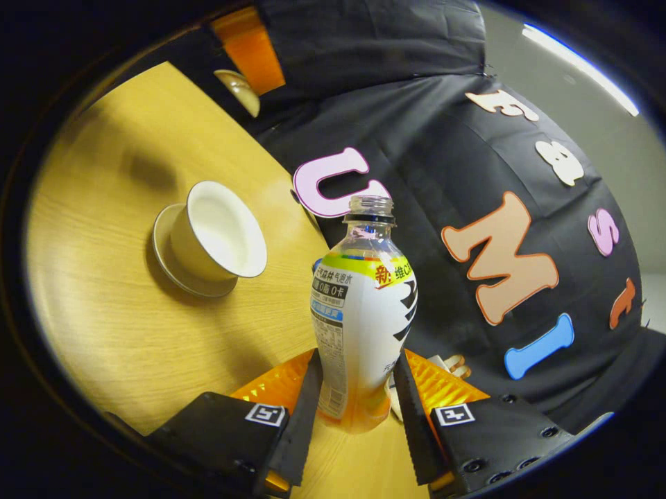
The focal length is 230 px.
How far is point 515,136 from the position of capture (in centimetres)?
55.4

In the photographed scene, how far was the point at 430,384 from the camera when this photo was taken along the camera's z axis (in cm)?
8.3

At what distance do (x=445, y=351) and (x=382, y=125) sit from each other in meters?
0.973

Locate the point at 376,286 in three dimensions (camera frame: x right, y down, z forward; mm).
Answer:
(19, 18, 94)

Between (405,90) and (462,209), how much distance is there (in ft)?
2.299

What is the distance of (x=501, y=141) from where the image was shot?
577mm

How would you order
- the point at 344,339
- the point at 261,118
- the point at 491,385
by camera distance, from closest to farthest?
the point at 344,339 → the point at 491,385 → the point at 261,118

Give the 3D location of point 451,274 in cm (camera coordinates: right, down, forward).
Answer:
(35.0, 8.3, 58.7)

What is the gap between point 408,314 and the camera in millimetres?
102

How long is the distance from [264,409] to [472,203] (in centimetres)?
75.6

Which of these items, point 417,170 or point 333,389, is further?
point 417,170

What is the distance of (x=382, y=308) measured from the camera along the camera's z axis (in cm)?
9.4

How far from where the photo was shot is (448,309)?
567 mm

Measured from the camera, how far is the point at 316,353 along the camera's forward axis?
0.128 meters

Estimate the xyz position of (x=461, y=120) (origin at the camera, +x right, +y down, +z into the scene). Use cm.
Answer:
(50.9, -62.4, 65.6)

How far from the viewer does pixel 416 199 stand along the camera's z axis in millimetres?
664

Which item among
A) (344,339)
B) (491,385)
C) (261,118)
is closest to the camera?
(344,339)

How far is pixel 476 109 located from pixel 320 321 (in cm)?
112.1

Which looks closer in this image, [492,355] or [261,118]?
[492,355]

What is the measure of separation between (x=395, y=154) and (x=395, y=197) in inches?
8.23

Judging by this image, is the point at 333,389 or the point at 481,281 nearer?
the point at 333,389

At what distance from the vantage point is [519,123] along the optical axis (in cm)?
55.3

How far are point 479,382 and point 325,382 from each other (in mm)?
677
